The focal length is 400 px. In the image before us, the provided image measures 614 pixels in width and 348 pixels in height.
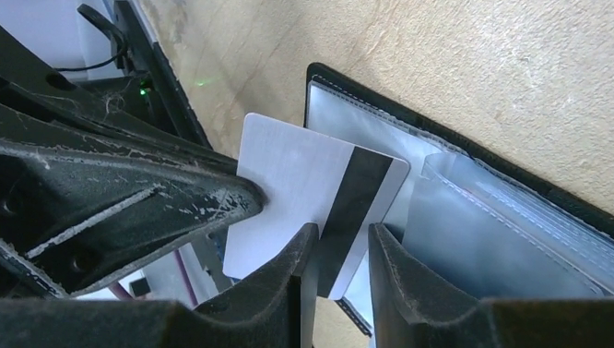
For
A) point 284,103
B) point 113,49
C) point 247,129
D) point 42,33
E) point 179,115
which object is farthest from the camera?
point 42,33

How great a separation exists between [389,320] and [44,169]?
0.120 m

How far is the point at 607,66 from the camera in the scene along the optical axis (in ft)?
0.248

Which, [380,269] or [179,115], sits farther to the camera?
[179,115]

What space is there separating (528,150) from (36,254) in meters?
0.158

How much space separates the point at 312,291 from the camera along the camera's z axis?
124 mm

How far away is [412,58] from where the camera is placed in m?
0.118

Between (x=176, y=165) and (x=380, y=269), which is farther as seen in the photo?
(x=176, y=165)

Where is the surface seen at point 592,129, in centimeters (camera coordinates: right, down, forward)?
(6.2, -1.0, 8.1)

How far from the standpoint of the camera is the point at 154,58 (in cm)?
33.1

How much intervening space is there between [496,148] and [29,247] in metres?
0.153

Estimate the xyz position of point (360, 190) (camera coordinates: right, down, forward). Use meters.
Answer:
(0.019, 0.006, 0.139)

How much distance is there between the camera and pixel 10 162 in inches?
5.37

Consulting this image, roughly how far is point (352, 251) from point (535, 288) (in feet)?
0.242

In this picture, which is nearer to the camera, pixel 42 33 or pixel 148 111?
pixel 148 111

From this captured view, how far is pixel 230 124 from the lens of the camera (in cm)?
24.9

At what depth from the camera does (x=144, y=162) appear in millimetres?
134

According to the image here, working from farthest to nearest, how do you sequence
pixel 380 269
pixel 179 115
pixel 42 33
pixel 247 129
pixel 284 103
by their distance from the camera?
pixel 42 33 > pixel 179 115 > pixel 284 103 > pixel 247 129 > pixel 380 269

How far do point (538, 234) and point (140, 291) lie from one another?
73.4 cm

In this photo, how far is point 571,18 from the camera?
79mm

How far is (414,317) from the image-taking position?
6.0cm

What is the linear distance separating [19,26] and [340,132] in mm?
536

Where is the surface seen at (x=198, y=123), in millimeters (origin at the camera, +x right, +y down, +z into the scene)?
(-77, -36, 297)
